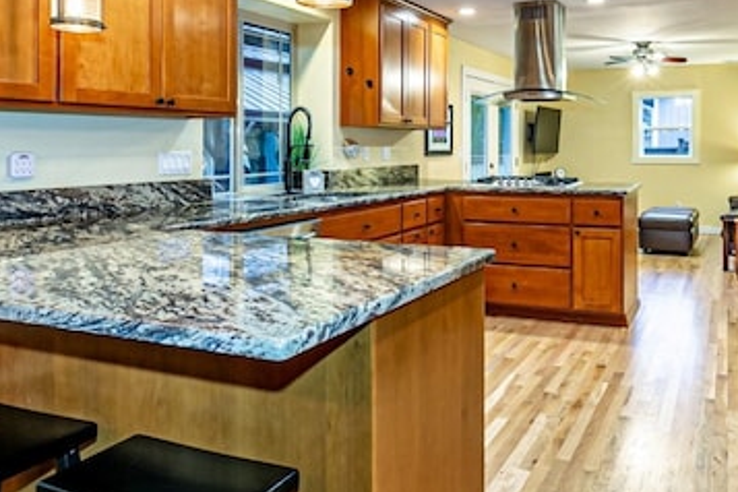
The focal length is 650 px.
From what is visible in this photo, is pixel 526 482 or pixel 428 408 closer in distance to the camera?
pixel 428 408

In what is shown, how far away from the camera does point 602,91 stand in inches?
357

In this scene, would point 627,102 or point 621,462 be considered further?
point 627,102

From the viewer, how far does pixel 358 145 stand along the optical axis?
16.2 feet

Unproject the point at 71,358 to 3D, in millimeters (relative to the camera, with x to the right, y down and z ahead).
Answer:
(-671, 251, 1647)

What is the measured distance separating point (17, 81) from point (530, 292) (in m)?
3.24

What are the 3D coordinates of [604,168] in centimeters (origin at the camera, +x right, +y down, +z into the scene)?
(350, -114, 921)

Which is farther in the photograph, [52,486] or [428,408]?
[428,408]

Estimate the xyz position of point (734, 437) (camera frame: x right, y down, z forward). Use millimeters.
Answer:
(1513, 791, 2589)

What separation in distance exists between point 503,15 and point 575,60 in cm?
338

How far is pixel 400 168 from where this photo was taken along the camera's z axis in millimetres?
5487

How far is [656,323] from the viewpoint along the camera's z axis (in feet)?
14.2

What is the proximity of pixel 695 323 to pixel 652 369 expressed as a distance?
3.61 feet

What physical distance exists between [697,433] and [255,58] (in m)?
3.39

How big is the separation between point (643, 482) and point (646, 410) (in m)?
0.68

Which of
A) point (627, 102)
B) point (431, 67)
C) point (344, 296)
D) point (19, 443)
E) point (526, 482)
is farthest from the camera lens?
point (627, 102)

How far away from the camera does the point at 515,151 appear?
8337mm

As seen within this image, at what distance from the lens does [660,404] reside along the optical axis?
2.98m

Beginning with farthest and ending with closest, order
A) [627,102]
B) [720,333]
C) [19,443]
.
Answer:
1. [627,102]
2. [720,333]
3. [19,443]

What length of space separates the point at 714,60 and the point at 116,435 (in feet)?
28.2

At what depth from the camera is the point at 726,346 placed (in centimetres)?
375

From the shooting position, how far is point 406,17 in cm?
493

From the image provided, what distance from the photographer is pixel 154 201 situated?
3274mm
